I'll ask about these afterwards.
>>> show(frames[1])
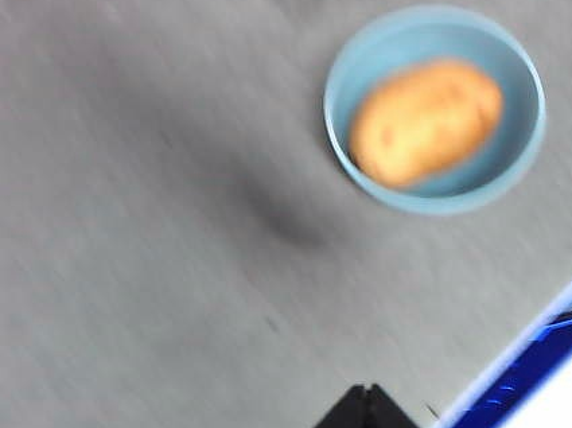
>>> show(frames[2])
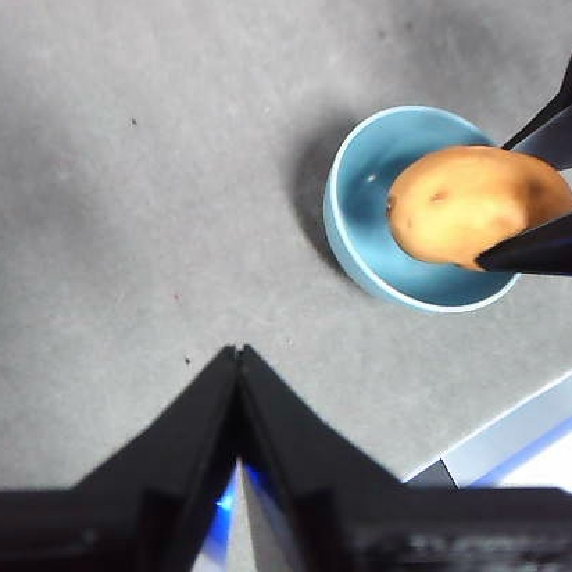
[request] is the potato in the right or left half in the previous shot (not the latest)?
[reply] right
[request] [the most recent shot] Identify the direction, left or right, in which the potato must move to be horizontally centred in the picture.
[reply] left
